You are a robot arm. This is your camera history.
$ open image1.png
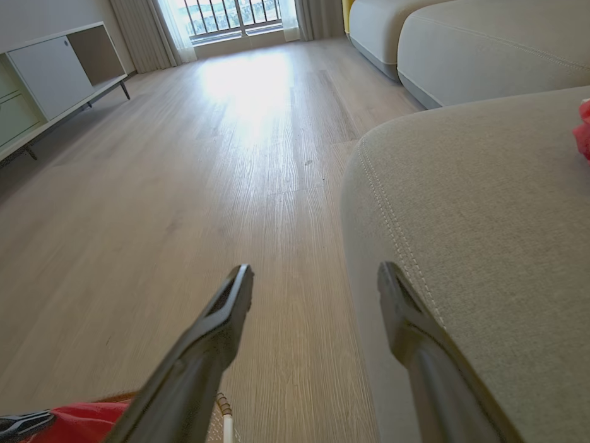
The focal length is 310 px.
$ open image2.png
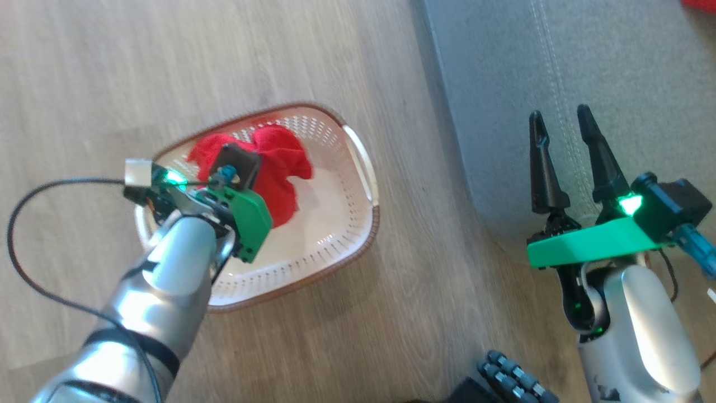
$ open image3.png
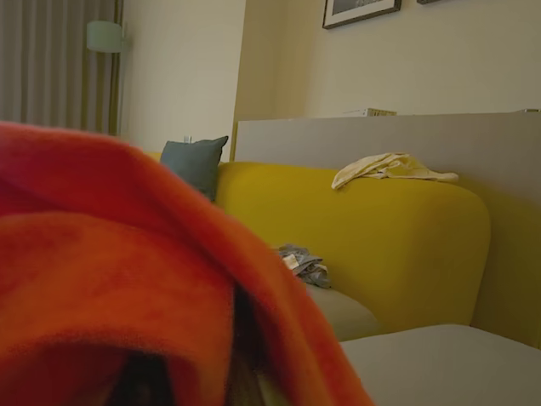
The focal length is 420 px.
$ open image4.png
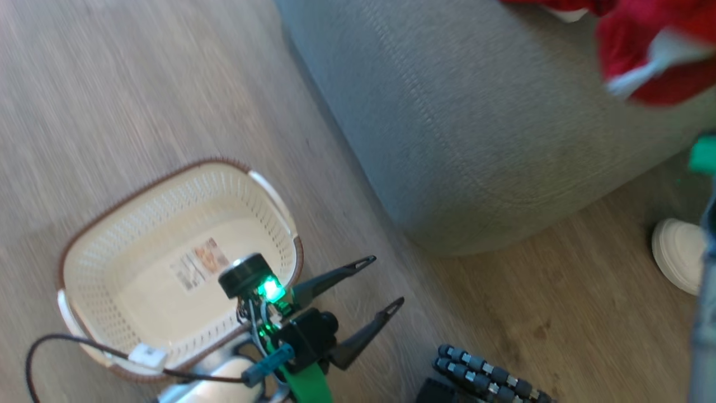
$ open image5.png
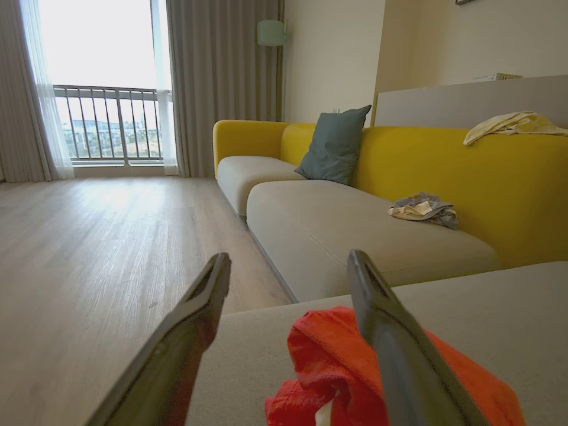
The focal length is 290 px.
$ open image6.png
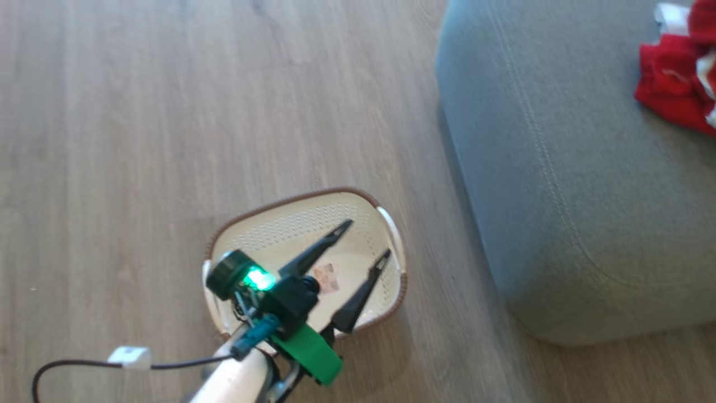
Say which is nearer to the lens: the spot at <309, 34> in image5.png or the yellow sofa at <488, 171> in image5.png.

The yellow sofa at <488, 171> in image5.png

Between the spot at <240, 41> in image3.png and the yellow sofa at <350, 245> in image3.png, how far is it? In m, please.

1.41 m

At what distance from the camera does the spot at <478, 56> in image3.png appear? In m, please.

1.55 m

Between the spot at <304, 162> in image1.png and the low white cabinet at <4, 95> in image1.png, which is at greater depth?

The low white cabinet at <4, 95> in image1.png

